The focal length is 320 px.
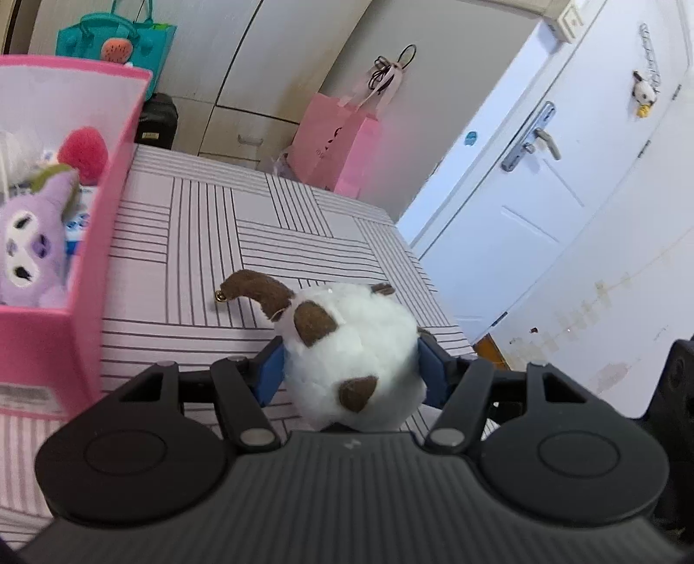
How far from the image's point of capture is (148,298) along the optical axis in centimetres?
20.6

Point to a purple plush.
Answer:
(35,243)

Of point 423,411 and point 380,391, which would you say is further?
point 423,411

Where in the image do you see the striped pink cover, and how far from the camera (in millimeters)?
(260, 234), 331 millimeters

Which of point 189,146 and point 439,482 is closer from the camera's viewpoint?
point 439,482

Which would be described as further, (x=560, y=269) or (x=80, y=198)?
(x=560, y=269)

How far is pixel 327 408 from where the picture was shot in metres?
0.129

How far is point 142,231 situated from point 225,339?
0.128m

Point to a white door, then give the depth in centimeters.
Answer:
[564,174], 83.4 centimeters

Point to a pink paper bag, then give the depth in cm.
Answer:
[334, 148], 83.2 cm

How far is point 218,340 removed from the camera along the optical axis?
21.7 cm

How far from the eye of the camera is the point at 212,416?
0.176m

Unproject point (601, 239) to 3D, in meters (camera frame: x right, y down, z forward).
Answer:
(1.106, -0.124, 1.110)

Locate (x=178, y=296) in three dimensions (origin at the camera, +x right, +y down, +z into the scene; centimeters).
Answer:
(-13.2, 2.2, 22.3)

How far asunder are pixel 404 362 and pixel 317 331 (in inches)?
1.60

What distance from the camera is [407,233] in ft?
2.591

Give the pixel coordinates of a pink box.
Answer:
(117, 174)

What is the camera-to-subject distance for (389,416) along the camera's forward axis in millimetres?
132

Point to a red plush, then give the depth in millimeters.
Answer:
[85, 152], 214 millimeters

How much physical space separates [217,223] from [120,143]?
0.169 m

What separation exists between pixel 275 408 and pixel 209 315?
8.5cm

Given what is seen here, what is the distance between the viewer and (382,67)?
757mm

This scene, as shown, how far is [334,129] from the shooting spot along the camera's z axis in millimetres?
873
